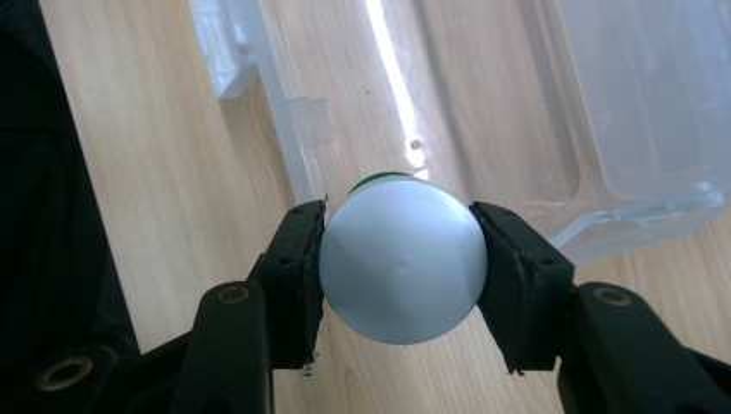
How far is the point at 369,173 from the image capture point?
25.7 centimetres

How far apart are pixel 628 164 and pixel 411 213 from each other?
9.88 inches

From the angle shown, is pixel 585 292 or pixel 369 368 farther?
pixel 369 368

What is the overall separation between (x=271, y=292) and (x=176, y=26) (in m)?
0.255

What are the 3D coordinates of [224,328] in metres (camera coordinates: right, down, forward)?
(-0.023, 0.020, 0.060)

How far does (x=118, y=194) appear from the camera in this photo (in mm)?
255

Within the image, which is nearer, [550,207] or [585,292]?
[585,292]

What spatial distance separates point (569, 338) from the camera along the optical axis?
6.9 cm

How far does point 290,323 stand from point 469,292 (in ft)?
0.133

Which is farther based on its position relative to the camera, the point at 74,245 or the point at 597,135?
the point at 74,245

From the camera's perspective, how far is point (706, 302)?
0.859 ft

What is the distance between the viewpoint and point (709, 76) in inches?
10.35

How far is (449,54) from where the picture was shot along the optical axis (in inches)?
10.16

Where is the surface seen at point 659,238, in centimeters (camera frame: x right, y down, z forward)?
(20.7, 2.3, 26.1)

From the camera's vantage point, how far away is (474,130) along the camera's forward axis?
259 mm

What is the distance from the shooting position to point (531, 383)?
25.9 centimetres

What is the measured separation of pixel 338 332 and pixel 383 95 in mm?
165

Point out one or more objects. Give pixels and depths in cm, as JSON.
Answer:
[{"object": "small white bottle", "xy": [402, 264], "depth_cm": 8.4}]
